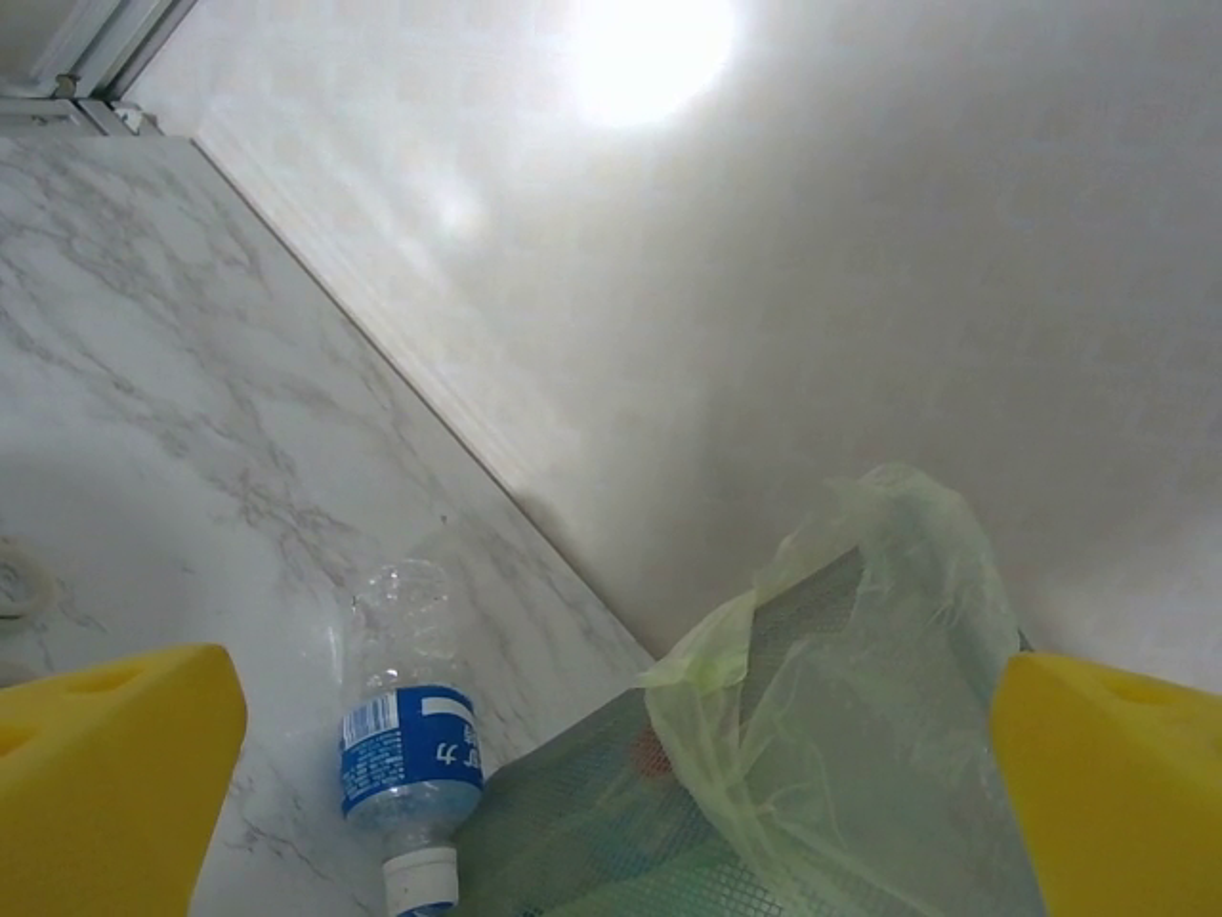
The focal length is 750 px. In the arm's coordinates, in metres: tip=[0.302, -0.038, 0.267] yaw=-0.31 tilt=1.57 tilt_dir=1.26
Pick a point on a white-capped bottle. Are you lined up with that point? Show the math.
White-capped bottle: pixel (407, 746)
Going straight down, the gripper lands: below the image
Error right in the image ≈ 0.097 m
Error up in the image ≈ 0.152 m
Image right, in the arm's axes = (cos(yaw), sin(yaw)) = (cos(-0.31), sin(-0.31)) = (0.952, -0.305)
Image up, in the arm's axes = (-sin(yaw), cos(yaw)) = (0.305, 0.952)
Move = error right × image right + error up × image up = 0.097 × (0.952, -0.305) + 0.152 × (0.305, 0.952) = (0.139, 0.115) m
Goal = tip + move = (0.302, -0.038) + (0.139, 0.115) = (0.441, 0.077) m
Distance to move = √(0.139² + 0.115²) = 0.180 m
Lined up (within 0.02 m)? 0.180 ≥ 0.02, so no
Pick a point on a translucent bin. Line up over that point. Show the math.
Translucent bin: pixel (841, 688)
Going straight down, the gripper lands: below the image
Error right in the image ≈ 0.125 m
Error up in the image ≈ 0.099 m
Image right, in the arm's axes = (cos(yaw), sin(yaw)) = (cos(-0.31), sin(-0.31)) = (0.952, -0.305)
Image up, in the arm's axes = (-sin(yaw), cos(yaw)) = (0.305, 0.952)
Move = error right × image right + error up × image up = 0.125 × (0.952, -0.305) + 0.099 × (0.305, 0.952) = (0.149, 0.056) m
Goal = tip + move = (0.302, -0.038) + (0.149, 0.056) = (0.451, 0.018) m
Distance to move = √(0.149² + 0.056²) = 0.159 m
Lined up before moving (within 0.02 m)? 0.159 ≥ 0.02, so no
